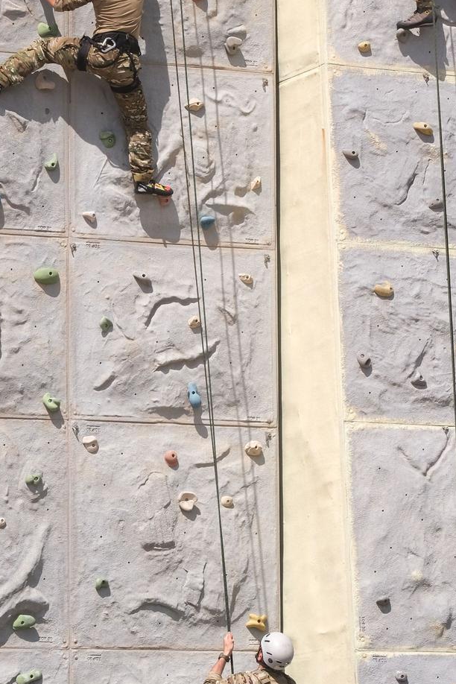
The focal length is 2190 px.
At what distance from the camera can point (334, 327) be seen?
1694cm

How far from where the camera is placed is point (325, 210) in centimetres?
1703

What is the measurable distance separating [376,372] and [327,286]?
77 cm

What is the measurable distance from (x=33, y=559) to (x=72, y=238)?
2.49 metres

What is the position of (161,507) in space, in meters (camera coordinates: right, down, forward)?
(-0.51, 1.27, 16.83)

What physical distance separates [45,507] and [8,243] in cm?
202

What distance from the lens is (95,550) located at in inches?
653

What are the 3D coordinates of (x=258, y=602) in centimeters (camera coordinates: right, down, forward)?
(24, 203, 1708)

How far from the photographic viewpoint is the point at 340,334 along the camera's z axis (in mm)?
16860

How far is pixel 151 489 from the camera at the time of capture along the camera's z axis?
1682 centimetres

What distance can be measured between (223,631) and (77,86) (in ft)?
14.3

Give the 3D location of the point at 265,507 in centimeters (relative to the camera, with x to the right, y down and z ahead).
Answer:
(30, 130, 1728)

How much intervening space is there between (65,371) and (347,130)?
2.89 m

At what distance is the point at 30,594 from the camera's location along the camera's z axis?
1628 cm

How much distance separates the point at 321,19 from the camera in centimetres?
1723

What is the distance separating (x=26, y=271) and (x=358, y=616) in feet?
11.9

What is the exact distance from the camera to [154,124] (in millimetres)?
17249

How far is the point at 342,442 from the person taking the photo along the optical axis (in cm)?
1670
